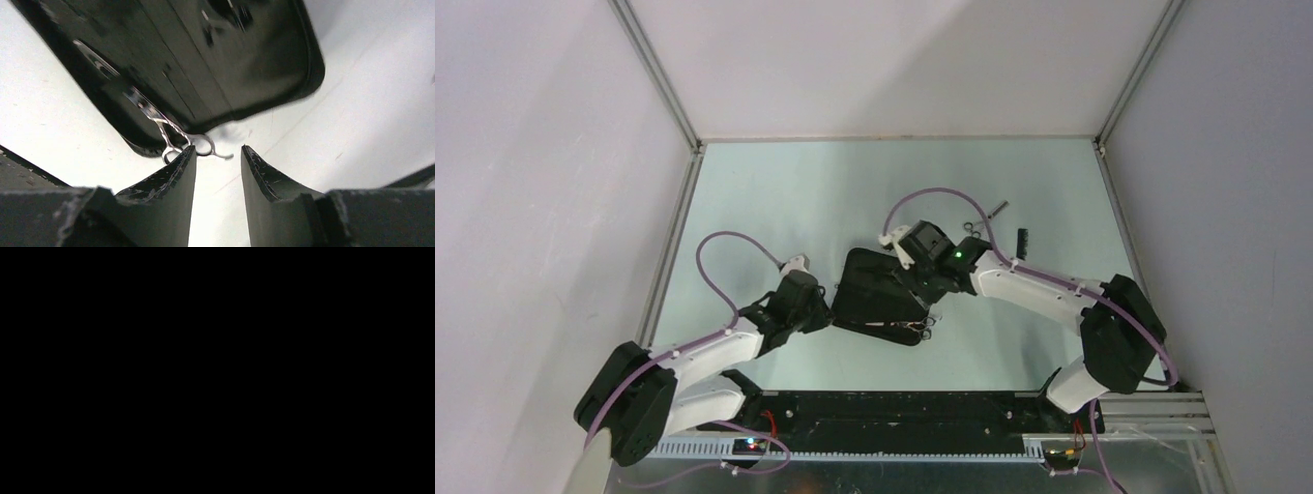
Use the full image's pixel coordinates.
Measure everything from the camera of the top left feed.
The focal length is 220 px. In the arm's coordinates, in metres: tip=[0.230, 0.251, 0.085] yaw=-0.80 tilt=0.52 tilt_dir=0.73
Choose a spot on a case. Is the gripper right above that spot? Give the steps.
Case: pixel (231, 62)
Where the gripper would land: (217, 117)
Offset right in the picture: about 0.012 m
Offset up in the picture: about 0.051 m
Picture right, in the arm's axes = (cos(yaw), sin(yaw)) = (cos(-0.80), sin(-0.80)) = (0.697, -0.717)
Picture up, in the arm's axes = (-sin(yaw), cos(yaw)) = (0.717, 0.697)
Move = offset right * picture right + offset up * picture up = 0.012 * (0.697, -0.717) + 0.051 * (0.717, 0.697) = (0.045, 0.027) m
New position = tip + move = (0.230, 0.251) + (0.045, 0.027) = (0.275, 0.278) m
Distance to move = sqrt(0.045^2 + 0.027^2) = 0.052 m
Lined up (within 0.02 m)? 0.052 >= 0.02, so no
